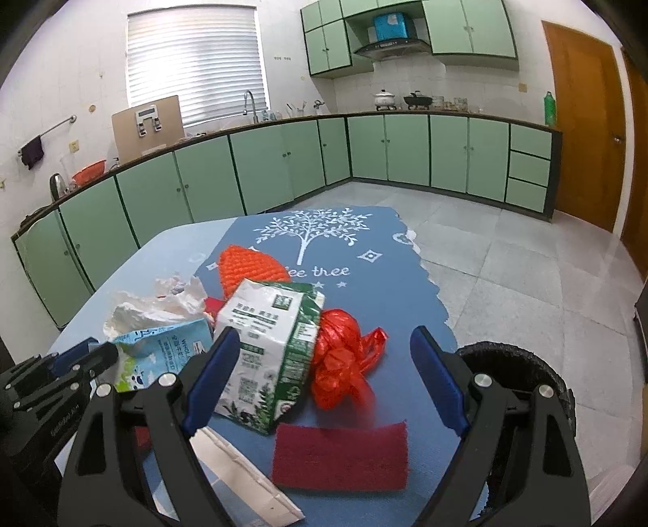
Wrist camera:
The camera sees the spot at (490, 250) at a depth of 1.2 m.
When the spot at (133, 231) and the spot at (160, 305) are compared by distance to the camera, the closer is the spot at (160, 305).
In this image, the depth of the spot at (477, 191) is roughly 1.8 m.
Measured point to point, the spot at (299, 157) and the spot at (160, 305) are 2.1 m apart.
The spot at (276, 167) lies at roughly 1.9 m from the camera.
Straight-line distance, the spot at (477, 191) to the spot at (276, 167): 1.7 m.
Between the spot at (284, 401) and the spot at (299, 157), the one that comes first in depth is the spot at (284, 401).
